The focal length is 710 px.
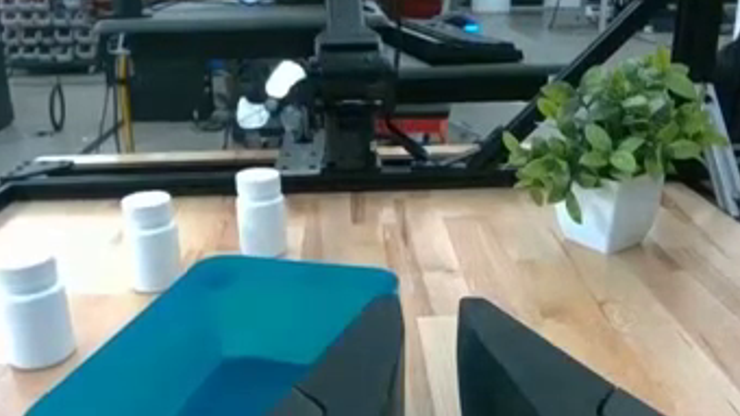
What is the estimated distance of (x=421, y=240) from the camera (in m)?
0.64

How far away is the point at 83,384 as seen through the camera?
332 millimetres

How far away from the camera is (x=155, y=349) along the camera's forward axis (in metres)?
0.38

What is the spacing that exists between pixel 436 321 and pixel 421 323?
1.2 centimetres

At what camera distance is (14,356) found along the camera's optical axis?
465 mm

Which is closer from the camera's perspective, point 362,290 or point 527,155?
point 362,290

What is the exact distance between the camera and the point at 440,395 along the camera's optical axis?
0.43m

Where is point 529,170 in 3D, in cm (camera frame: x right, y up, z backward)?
(13.7, 3.2, -60.5)

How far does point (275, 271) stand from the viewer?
438mm

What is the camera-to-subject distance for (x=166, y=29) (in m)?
0.88

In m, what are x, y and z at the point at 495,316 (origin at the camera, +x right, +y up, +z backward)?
(0.017, -0.015, -0.097)

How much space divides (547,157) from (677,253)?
0.14 meters

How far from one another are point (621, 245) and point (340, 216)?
261 millimetres

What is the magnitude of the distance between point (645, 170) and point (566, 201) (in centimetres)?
7.0

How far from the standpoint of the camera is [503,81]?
0.90m

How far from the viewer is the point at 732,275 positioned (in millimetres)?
571

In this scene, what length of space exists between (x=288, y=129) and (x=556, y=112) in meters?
0.37

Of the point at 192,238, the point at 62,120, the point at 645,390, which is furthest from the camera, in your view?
the point at 62,120

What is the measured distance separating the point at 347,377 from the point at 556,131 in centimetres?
56.8

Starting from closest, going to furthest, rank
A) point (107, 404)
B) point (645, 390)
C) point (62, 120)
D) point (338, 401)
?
point (338, 401) → point (107, 404) → point (645, 390) → point (62, 120)

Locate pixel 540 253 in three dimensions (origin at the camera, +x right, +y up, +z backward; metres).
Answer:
(0.148, -0.040, -0.612)

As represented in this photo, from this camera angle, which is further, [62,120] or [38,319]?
[62,120]

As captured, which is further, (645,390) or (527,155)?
(527,155)
